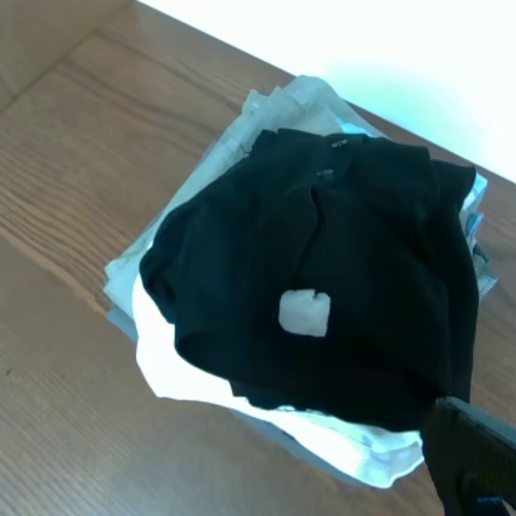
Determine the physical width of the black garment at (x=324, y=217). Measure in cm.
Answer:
22.1
